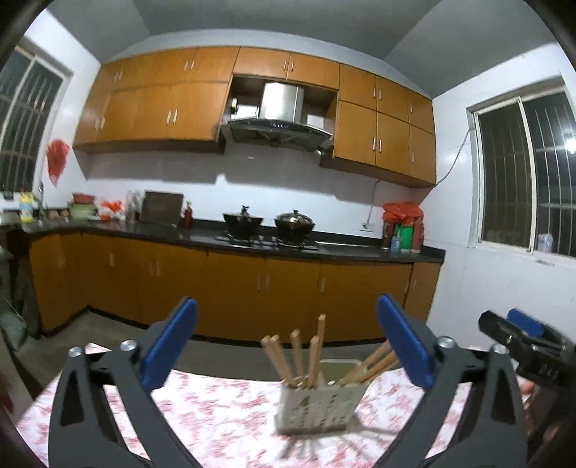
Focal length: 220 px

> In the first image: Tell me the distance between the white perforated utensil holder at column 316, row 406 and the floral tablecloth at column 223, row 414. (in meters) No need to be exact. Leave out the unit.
0.2
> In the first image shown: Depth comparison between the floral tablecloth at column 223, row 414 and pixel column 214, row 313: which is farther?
pixel column 214, row 313
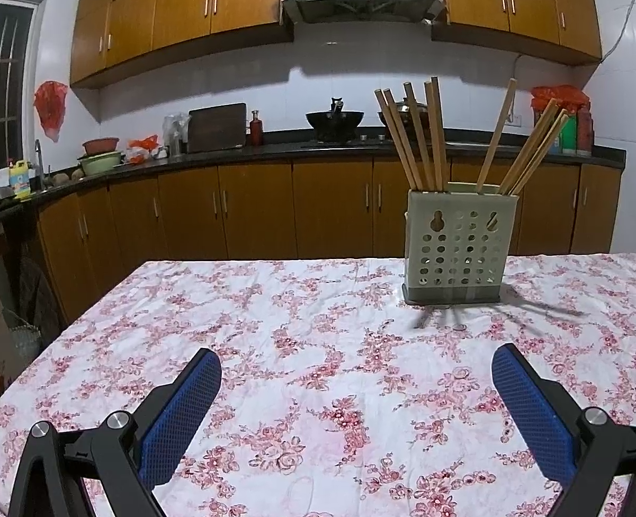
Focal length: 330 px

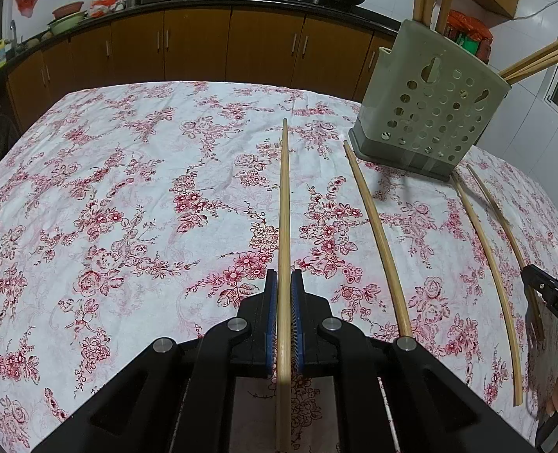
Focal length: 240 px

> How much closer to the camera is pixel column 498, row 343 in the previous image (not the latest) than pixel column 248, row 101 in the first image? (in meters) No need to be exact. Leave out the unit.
1.5
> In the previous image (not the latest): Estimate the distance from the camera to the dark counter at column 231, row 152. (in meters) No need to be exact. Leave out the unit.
1.7
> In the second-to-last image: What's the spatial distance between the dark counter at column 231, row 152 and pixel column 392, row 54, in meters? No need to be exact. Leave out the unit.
1.2
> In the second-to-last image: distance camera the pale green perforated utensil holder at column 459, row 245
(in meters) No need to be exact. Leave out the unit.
0.4
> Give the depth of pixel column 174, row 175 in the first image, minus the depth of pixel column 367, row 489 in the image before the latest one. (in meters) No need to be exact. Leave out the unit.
1.7
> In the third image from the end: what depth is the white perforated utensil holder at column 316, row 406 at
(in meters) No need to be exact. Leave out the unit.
0.3
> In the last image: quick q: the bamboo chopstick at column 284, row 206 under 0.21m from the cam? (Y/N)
Y
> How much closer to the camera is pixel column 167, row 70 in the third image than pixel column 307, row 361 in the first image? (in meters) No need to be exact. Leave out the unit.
0.3
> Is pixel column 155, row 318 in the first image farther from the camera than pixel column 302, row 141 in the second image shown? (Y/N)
N
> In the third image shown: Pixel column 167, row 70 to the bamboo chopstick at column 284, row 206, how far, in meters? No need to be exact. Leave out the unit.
1.4
